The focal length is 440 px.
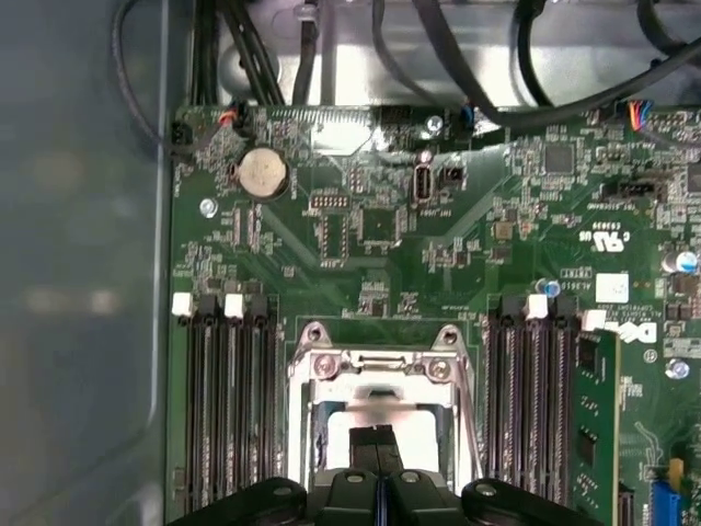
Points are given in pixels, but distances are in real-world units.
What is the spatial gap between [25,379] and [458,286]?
0.484ft

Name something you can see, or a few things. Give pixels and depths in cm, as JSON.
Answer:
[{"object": "round silver battery", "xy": [261, 173], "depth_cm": 17.8}, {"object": "green memory module", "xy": [596, 406], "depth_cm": 15.5}, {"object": "cpu cover", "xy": [377, 367], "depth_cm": 17.5}, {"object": "green circuit board", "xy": [383, 240], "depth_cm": 18.2}]

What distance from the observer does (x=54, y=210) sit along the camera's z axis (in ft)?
0.392

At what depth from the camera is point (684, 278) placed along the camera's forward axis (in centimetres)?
17.3

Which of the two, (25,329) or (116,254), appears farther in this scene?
(116,254)

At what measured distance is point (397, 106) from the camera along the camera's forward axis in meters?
0.178

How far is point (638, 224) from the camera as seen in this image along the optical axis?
0.177m

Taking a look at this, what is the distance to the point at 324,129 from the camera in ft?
0.602

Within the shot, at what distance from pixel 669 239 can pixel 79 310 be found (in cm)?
22.0

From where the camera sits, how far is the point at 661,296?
0.579 ft

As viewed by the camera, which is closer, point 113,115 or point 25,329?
point 25,329

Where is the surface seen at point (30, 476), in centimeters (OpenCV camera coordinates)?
(-8.3, 5.4, 11.2)

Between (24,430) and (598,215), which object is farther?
(598,215)

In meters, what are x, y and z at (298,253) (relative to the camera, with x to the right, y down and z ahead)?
(-0.021, -0.006, 0.183)

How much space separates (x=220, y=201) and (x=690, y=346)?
204 mm

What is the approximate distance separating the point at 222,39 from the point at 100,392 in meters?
0.162

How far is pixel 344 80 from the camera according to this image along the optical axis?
0.198 metres

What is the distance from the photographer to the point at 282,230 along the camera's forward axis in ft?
0.602
